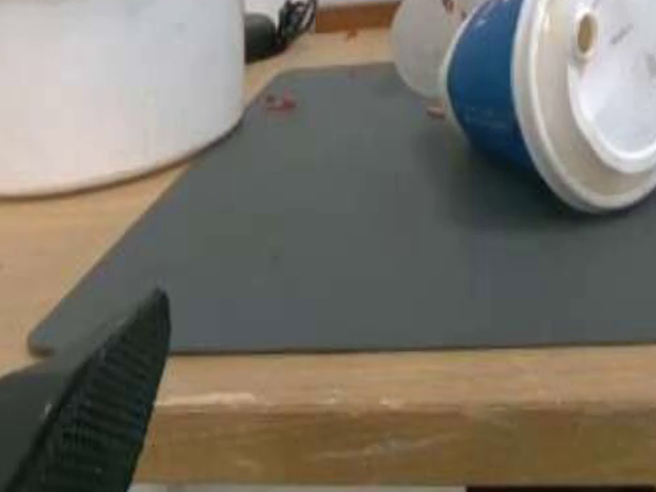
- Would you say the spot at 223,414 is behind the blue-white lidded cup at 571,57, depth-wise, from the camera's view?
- no
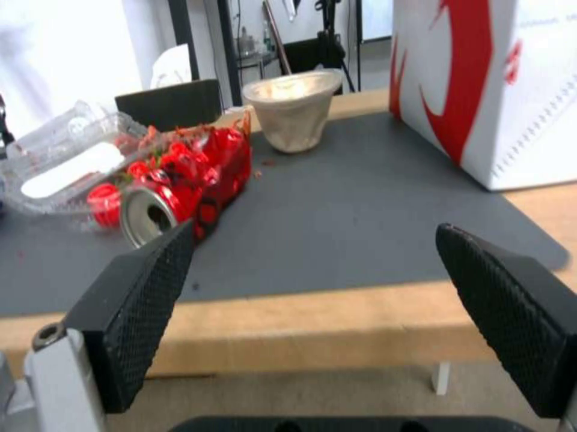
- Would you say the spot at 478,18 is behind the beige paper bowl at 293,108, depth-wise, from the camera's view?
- no
